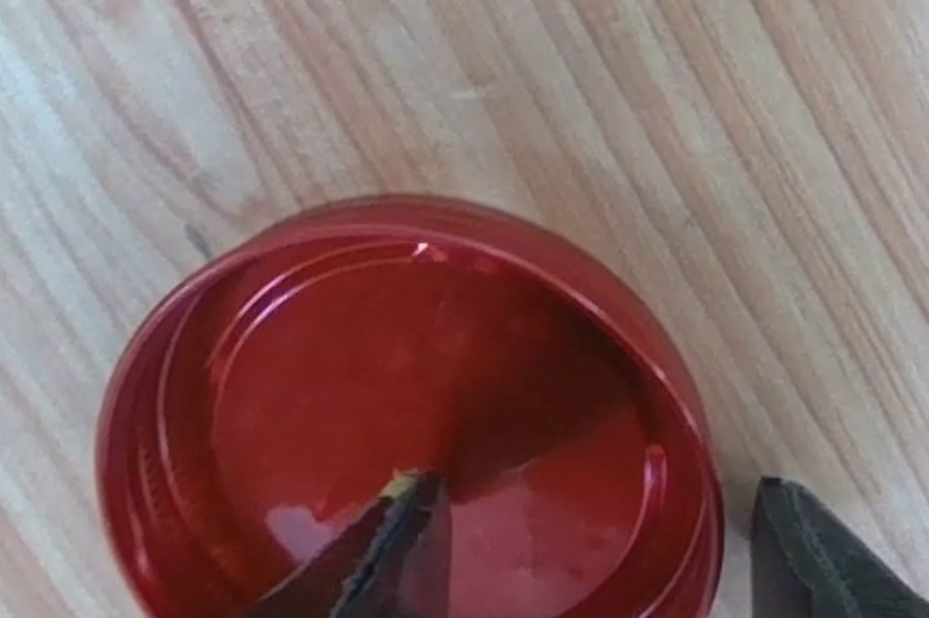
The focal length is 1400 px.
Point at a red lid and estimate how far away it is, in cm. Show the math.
Position in the image: (404, 341)
Opposite edges: (137, 333), (711, 597)
Size in the image = sqrt((711 - 137)^2 + (597 - 333)^2) = 632 px
Real size: about 6.6 cm
Distance from the camera = focal length * real size / size in the image = 1400 * 6.6 / 632 = 14.6 cm
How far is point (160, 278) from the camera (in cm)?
14.8
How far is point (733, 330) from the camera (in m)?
0.14
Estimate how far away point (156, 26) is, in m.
0.14
